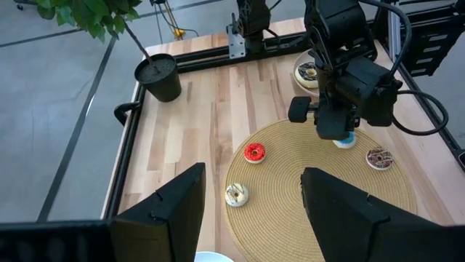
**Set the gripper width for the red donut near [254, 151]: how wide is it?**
4.6 centimeters

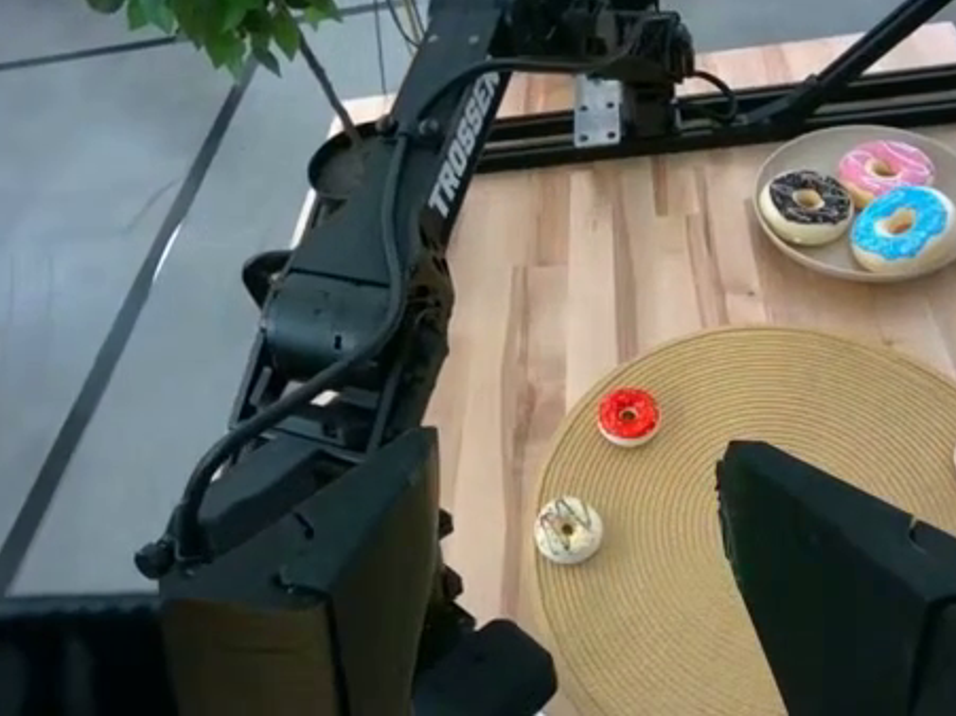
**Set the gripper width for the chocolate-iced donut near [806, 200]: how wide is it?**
8.0 centimeters

